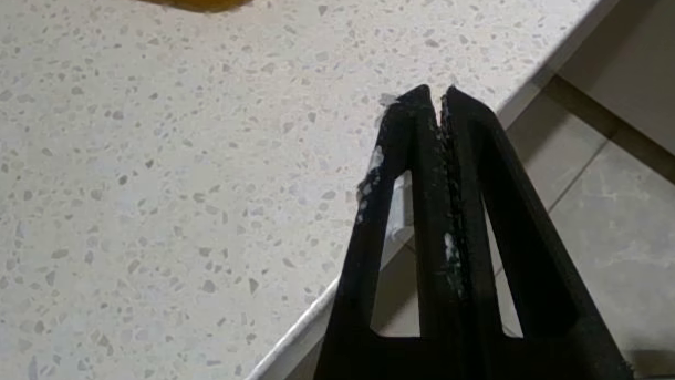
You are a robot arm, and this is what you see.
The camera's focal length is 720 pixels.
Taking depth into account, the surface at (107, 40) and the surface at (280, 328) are 141 mm apart.
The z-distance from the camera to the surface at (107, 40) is 297 mm.
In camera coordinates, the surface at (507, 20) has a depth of 290 mm.
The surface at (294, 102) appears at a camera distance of 281 mm.
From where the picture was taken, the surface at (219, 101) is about 283 mm away.
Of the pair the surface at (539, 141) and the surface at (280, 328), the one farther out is the surface at (539, 141).
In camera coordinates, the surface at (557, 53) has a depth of 294 mm.
